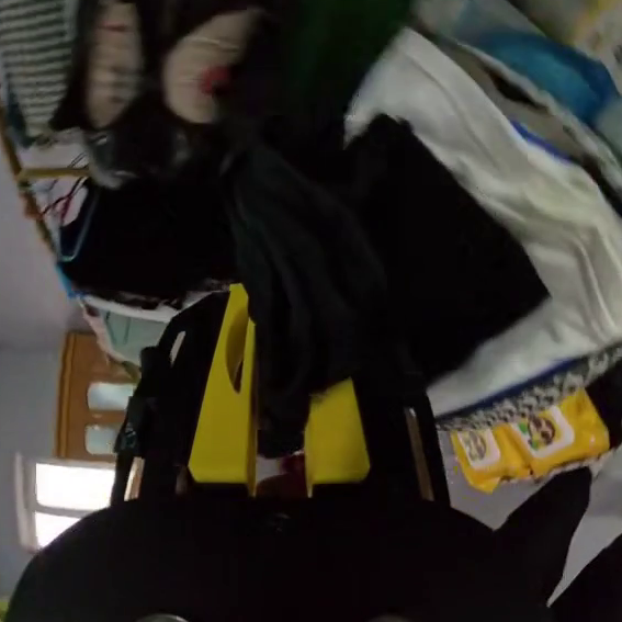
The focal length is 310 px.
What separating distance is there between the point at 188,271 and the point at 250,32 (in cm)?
67.0

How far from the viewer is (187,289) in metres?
0.891

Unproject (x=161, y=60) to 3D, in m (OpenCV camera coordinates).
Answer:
(-0.284, -0.490, 0.431)

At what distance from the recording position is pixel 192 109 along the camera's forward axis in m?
0.528

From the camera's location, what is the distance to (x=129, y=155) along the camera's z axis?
0.598 m

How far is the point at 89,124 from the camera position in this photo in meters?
0.487

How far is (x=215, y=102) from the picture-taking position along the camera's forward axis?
20.88 inches

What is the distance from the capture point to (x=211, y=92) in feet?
1.665

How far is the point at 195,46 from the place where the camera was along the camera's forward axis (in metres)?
0.413

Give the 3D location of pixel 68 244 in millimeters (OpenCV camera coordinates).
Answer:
(-783, -213, 782)

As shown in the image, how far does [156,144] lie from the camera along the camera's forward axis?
1.995 feet

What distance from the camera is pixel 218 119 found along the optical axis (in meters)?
0.576

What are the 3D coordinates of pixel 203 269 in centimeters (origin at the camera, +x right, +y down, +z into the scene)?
(-33.2, -12.9, 90.3)
